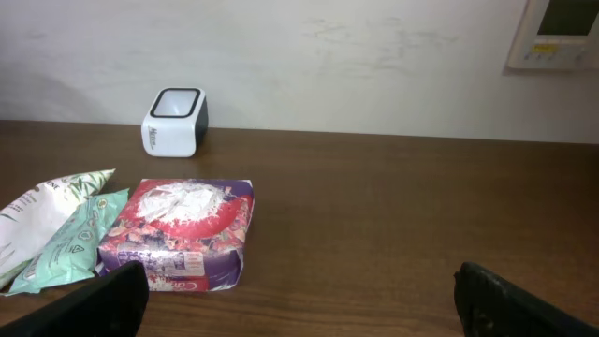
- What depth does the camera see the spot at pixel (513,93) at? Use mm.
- Close to 558 mm.
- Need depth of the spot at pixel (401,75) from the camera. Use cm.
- About 55.8 cm from the camera.
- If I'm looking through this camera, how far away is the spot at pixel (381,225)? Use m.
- That's 0.378 m.
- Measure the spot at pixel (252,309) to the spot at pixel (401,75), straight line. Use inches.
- Approximately 18.6 in.
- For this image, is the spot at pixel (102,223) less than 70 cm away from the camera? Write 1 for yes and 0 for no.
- 1
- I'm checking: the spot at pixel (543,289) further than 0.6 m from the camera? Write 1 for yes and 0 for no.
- 0
